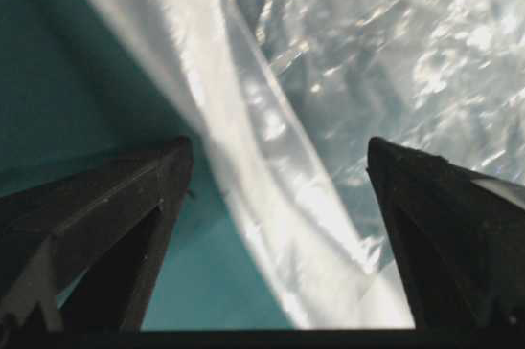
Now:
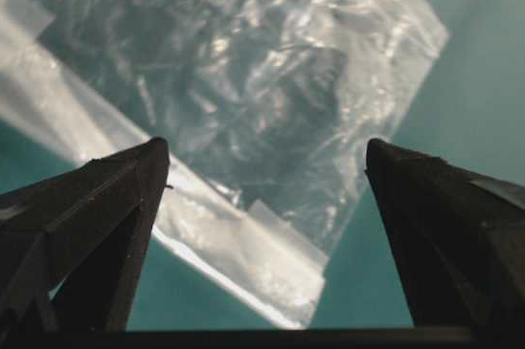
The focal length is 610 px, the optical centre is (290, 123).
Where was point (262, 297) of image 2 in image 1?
out of view
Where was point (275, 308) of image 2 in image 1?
out of view
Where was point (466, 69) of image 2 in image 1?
out of view
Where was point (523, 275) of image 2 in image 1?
on the gripper
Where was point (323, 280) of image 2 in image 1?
out of view
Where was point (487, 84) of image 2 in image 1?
out of view
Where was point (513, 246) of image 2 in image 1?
on the gripper
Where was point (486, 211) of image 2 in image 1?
on the gripper
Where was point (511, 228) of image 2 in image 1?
on the gripper
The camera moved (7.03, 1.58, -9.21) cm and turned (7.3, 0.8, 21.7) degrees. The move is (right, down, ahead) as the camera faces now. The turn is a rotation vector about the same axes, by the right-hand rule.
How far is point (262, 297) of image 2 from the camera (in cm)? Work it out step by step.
In image 1: out of view, so can't triangulate
Depth by eye ≈ 28.4 cm
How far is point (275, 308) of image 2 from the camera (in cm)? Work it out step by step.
In image 1: out of view, so can't triangulate
Depth by eye ≈ 28.6 cm
